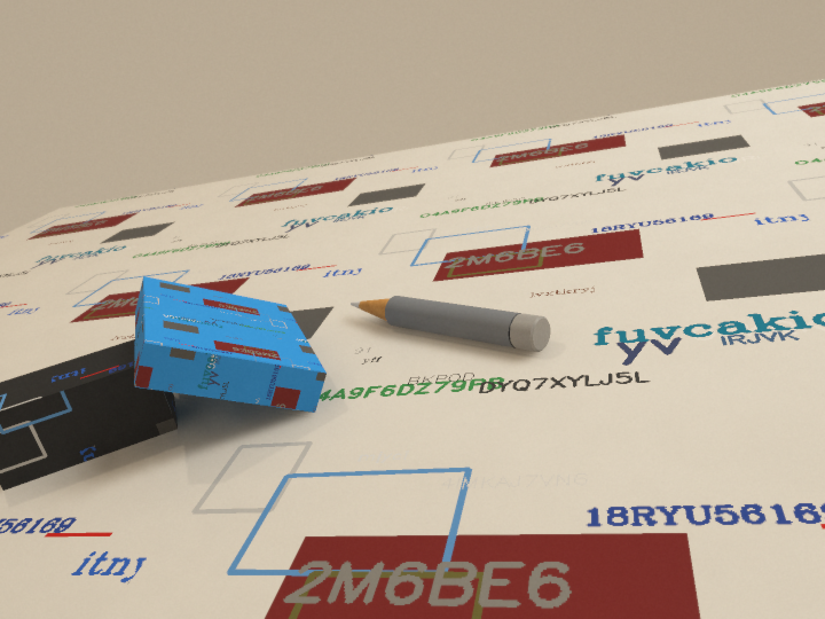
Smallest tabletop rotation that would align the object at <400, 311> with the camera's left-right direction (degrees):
41
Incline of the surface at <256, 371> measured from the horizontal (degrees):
90
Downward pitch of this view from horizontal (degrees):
23
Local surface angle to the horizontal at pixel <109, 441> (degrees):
90
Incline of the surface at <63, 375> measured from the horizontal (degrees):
0
